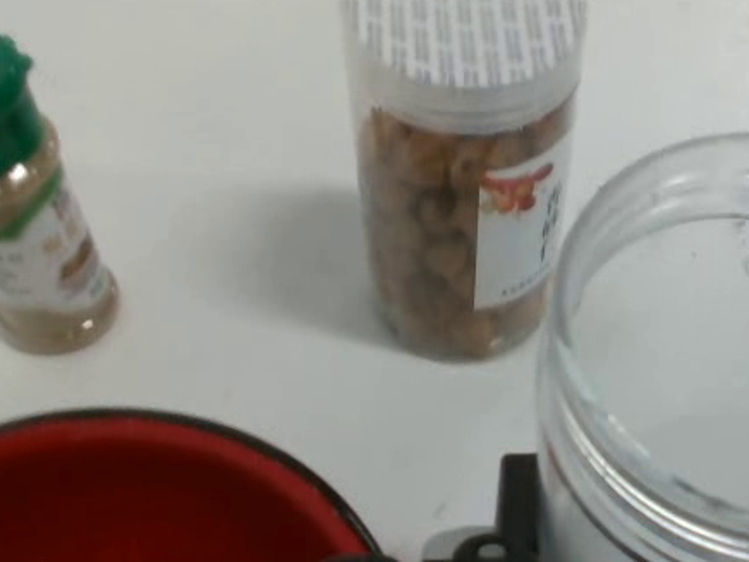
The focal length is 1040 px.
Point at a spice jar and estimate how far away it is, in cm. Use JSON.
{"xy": [462, 59], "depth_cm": 25.9}
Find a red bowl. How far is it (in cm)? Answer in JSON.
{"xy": [91, 494], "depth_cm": 27.2}
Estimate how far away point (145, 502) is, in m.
0.28
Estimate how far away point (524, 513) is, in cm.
16.4
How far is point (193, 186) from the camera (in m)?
0.39
